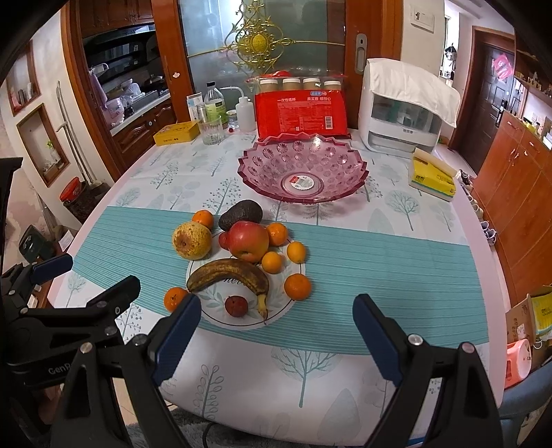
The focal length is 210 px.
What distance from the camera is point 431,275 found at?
0.311m

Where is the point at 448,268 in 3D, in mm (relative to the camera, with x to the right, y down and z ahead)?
(343, 62, 314)

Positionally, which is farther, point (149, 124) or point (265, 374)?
point (149, 124)

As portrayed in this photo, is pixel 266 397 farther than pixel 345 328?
No

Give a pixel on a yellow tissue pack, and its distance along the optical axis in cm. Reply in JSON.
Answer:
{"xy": [433, 176], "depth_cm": 41.0}

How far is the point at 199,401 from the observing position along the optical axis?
8.44 inches

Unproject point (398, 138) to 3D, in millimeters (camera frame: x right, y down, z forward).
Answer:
(351, -284, 482)

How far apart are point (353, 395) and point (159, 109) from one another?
2.123 m

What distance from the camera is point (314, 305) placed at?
0.302m

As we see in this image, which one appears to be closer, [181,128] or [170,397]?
[170,397]

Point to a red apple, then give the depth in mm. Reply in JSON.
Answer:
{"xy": [248, 240], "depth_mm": 318}

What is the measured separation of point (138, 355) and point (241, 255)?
271 mm

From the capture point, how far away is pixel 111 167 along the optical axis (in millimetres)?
1066

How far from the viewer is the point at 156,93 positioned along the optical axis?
133.1cm

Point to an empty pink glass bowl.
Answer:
(304, 169)

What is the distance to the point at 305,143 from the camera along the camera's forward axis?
504mm

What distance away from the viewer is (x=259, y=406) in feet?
0.699

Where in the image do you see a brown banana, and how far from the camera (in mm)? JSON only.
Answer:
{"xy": [229, 274], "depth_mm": 317}

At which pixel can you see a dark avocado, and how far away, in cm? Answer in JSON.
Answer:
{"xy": [240, 214], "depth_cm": 35.7}

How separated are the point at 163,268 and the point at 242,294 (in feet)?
0.544

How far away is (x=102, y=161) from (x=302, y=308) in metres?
1.568

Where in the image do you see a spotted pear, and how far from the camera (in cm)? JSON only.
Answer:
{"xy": [191, 240], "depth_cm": 32.5}

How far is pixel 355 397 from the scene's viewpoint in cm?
21.0
